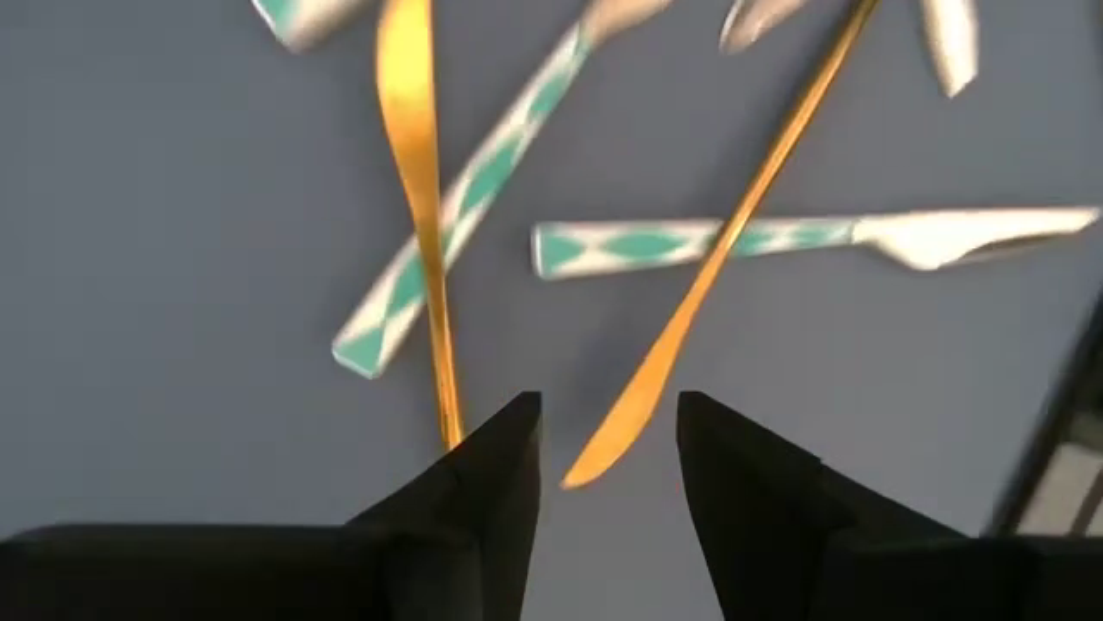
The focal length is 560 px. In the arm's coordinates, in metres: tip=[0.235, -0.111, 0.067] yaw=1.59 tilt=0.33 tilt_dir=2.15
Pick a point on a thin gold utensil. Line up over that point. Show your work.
Thin gold utensil: pixel (633, 407)
Where the gripper would land: (524, 335)
Error right in the image ≈ 0.034 m
Error up in the image ≈ -0.024 m
Image right, in the arm's axes = (cos(yaw), sin(yaw)) = (cos(1.59), sin(1.59)) = (-0.019, 1.000)
Image up, in the arm's axes = (-sin(yaw), cos(yaw)) = (-1.000, -0.019)
Move = error right · image right + error up · image up = 0.034 · (-0.019, 1.000) + (-0.024) · (-1.000, -0.019) = (0.023, 0.034) m
New position = tip + move = (0.235, -0.111) + (0.023, 0.034) = (0.258, -0.077) m
Length of the move = √(0.023² + 0.034²) = 0.041 m
Lined up before the move (within 0.02 m)? 0.041 ≥ 0.02, so no
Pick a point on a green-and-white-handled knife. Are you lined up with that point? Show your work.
Green-and-white-handled knife: pixel (933, 240)
Where the gripper would land: (524, 335)
Error right in the image ≈ 0.162 m
Error up in the image ≈ 0.029 m
Image right, in the arm's axes = (cos(yaw), sin(yaw)) = (cos(1.59), sin(1.59)) = (-0.019, 1.000)
Image up, in the arm's axes = (-sin(yaw), cos(yaw)) = (-1.000, -0.019)
Move = error right · image right + error up · image up = 0.162 · (-0.019, 1.000) + 0.029 · (-1.000, -0.019) = (-0.032, 0.161) m
New position = tip + move = (0.235, -0.111) + (-0.032, 0.161) = (0.203, 0.050) m
Length of the move = √((-0.032)² + 0.161²) = 0.164 m
Lined up (within 0.02 m)? 0.164 ≥ 0.02, so no
